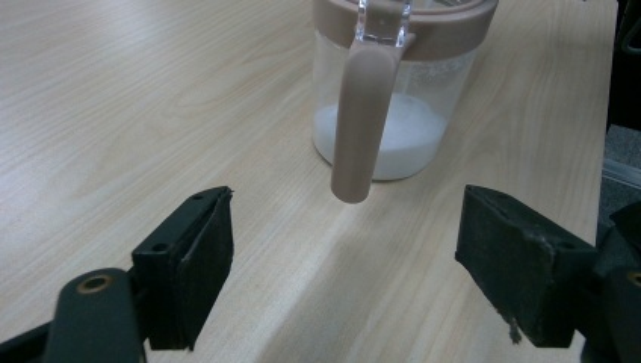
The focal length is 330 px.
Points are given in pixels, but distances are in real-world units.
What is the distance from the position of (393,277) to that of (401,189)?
5.5 cm

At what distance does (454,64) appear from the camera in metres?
0.139

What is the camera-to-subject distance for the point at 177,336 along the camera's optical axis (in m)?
0.068

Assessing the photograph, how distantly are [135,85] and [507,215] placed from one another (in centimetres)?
26.4

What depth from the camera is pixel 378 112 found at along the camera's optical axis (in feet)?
0.392

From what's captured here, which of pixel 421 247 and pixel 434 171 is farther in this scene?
pixel 434 171

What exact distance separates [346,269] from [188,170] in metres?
0.110

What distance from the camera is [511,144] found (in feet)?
0.707

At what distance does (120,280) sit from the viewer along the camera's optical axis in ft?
0.206

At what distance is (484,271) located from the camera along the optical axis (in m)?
0.085

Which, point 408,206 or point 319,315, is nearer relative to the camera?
point 319,315

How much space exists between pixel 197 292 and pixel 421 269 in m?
0.114

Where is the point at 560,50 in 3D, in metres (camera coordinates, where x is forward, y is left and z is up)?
(0.302, -0.222, 0.122)

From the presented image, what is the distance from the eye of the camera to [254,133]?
216 millimetres

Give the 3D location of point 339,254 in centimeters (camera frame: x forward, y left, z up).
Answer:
(16.1, -0.9, -3.6)

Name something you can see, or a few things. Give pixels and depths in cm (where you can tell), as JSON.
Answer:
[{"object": "jug handle", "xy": [363, 120], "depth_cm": 12.2}, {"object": "clear jug", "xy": [392, 97]}]

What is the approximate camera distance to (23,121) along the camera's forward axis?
0.712 ft

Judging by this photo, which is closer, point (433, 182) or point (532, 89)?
point (433, 182)
